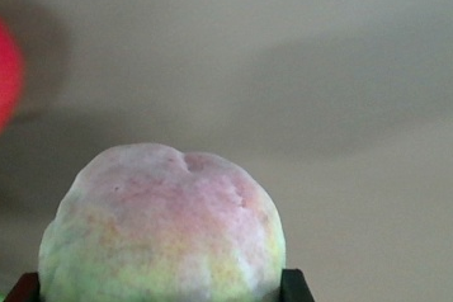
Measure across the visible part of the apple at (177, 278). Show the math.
True size ≈ 6.9 cm
Opposite edges: (38, 265), (278, 289)
Size in the image = √((278 − 38)² + (289 − 265)²) = 241 px
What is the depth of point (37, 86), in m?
0.268
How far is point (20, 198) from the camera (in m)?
0.291
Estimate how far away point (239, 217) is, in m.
0.136
